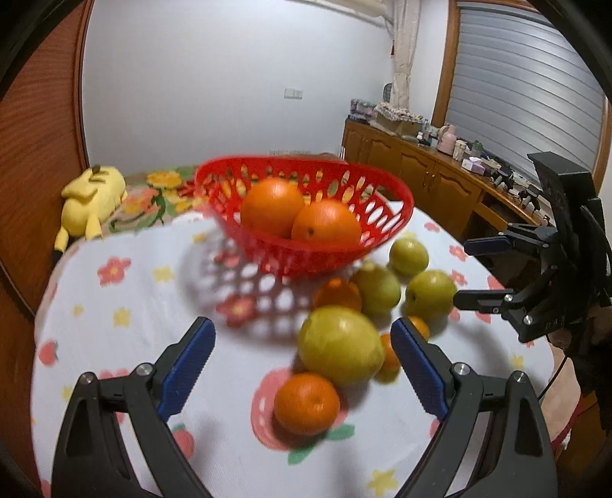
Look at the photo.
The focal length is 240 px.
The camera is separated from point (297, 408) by 4.9 in.
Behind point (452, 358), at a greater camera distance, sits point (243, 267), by 2.8 in.
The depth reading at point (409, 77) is 61.4 in.
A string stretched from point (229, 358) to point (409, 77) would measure 96.3 in.
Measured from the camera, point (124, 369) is 5.7 in away.
